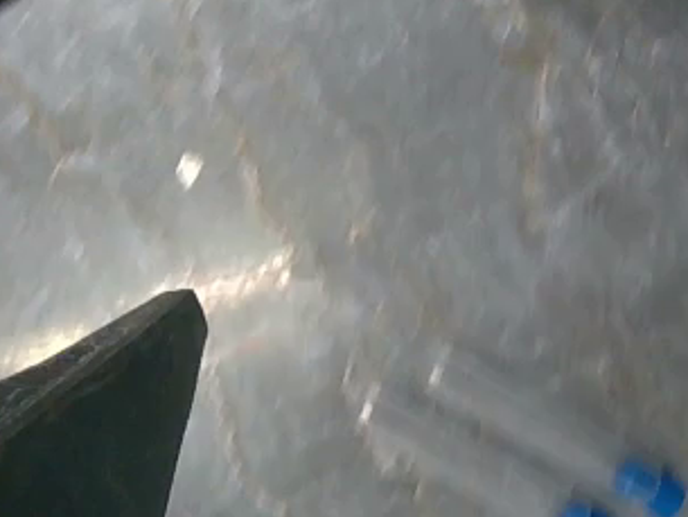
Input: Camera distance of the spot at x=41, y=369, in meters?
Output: 0.115
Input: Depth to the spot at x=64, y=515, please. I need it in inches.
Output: 4.1
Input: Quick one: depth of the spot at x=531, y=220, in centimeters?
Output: 24.8
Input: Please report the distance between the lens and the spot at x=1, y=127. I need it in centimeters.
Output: 25.8
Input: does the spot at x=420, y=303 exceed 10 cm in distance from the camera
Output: Yes.
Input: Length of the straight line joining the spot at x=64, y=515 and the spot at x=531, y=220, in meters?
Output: 0.170
